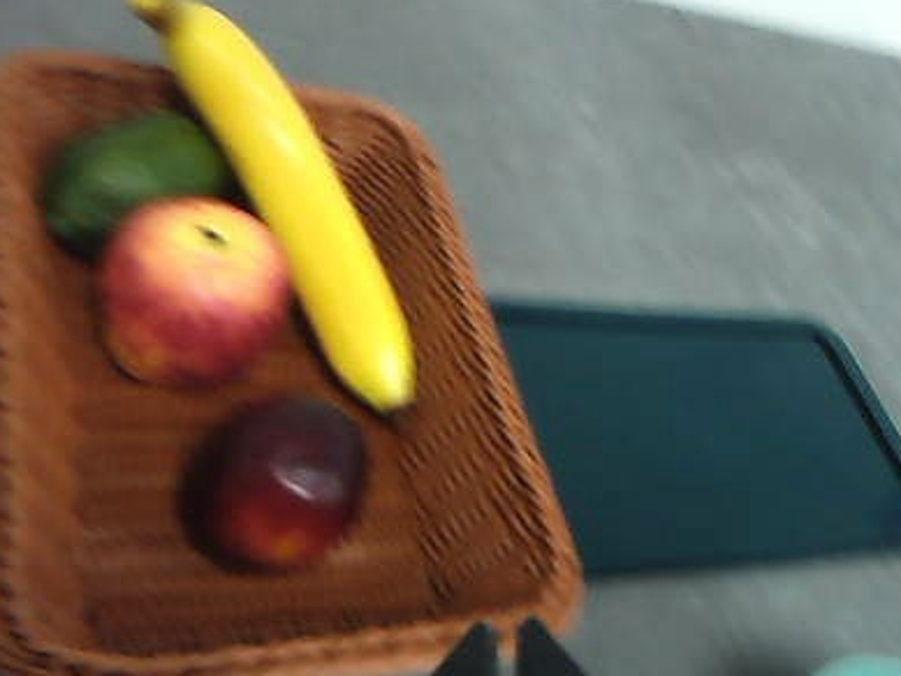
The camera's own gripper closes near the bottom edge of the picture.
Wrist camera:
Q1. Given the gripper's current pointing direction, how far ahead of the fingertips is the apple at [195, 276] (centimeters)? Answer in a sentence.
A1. Measured along the approach axis, the fingertips are short of the apple at [195, 276] by 26.5 cm.

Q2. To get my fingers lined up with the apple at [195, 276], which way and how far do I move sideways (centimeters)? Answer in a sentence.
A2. The horizontal offset in the image from the tool tip to the apple at [195, 276] is 11.3 cm left.

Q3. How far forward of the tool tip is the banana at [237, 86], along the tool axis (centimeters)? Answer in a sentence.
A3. Moving straight along its axis, the tool tip reaches the level of the banana at [237, 86] after 34.5 cm.

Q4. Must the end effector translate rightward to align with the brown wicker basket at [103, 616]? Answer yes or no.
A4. No

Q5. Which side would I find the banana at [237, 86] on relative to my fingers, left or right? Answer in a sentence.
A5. With the gripper as reference, the banana at [237, 86] sits to the left.

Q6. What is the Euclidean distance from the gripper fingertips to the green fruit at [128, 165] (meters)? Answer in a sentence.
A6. The gap between the jaw tips and the green fruit at [128, 165] is about 0.353 m.

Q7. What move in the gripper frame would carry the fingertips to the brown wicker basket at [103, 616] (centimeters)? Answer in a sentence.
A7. In the end effector's own frame, reaching the brown wicker basket at [103, 616] takes a move of 13.8 cm left, 12.2 cm down and 20.3 cm forward.

